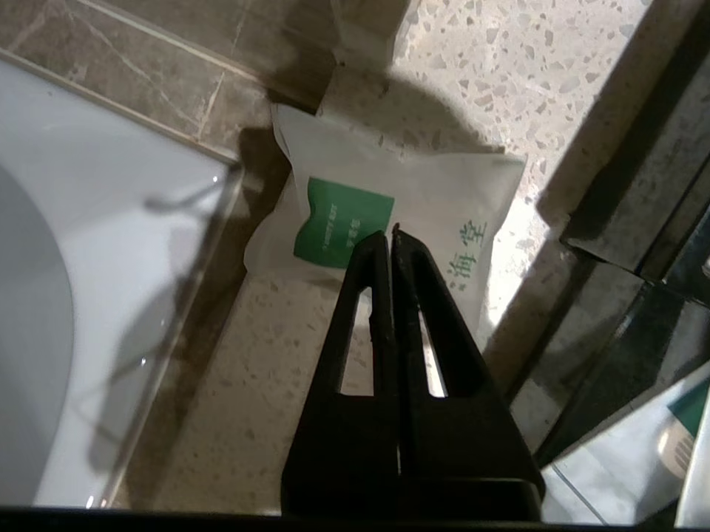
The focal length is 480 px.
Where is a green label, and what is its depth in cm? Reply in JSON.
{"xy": [350, 211], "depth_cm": 14.8}
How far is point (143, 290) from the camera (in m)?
0.438
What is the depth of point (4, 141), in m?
0.425
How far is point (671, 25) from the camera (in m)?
0.163
